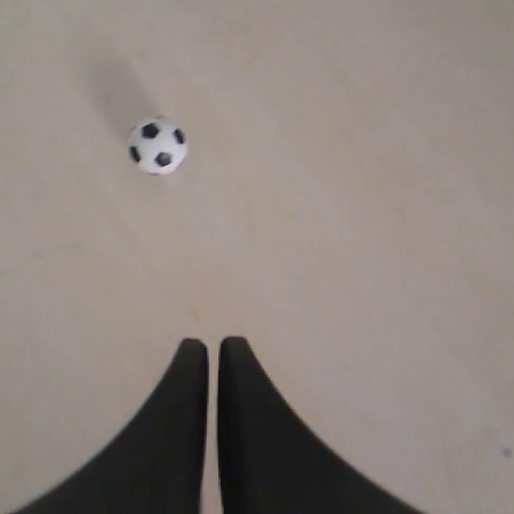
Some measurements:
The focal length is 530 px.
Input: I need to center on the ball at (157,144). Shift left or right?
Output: I'd say left.
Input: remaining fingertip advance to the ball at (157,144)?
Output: The ball at (157,144) is 19.7 centimeters ahead.
